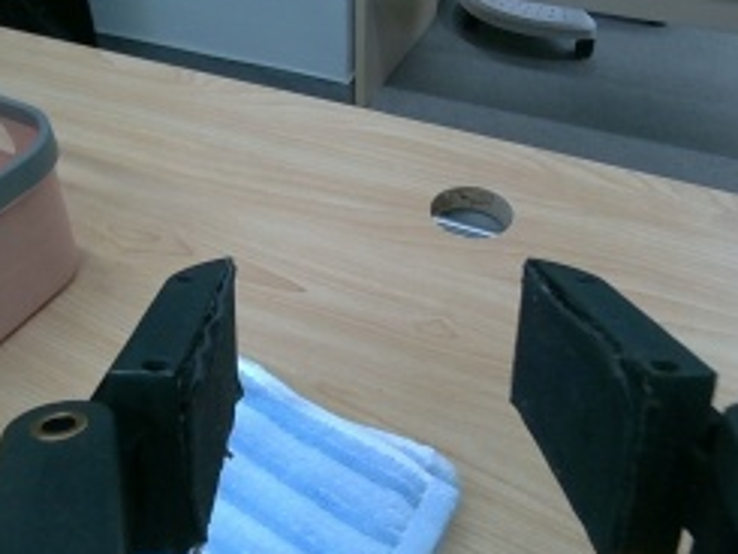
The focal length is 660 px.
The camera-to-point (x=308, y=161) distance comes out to 43.9 centimetres.
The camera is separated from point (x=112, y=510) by 5.3 centimetres.
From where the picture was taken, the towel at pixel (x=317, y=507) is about 24.8 centimetres away.
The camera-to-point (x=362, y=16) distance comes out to 143.6 centimetres.
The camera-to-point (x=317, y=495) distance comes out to 25.2 centimetres.
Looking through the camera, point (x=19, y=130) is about 32.4 centimetres away.
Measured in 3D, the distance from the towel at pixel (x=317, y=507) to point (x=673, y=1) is 127.6 centimetres.
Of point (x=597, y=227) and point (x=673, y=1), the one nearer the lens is point (x=597, y=227).
